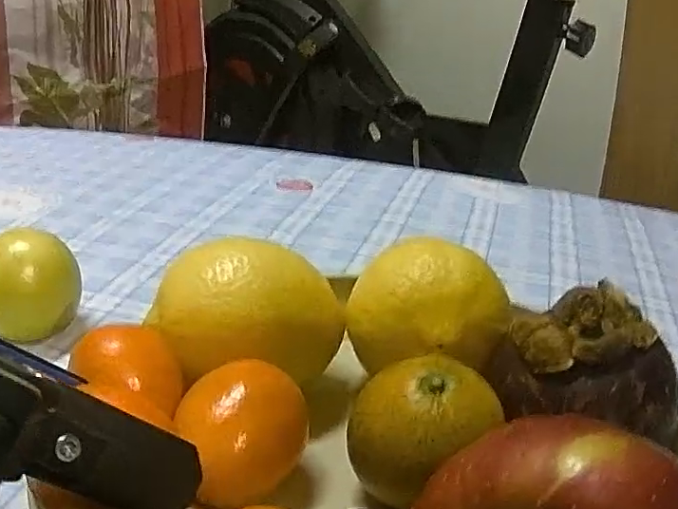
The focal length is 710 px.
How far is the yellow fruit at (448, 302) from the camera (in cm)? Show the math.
Actual span ~ 5.2 cm
Opposite edges: (346, 307), (509, 300)
Span in the image = sqrt((509 - 346)**2 + (307 - 300)**2) = 163 px
Distance = focal length * actual span / span in the image = 710 * 5.2 / 163 = 22.7 cm
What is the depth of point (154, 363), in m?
0.210
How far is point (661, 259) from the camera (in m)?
0.364
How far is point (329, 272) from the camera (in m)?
0.340
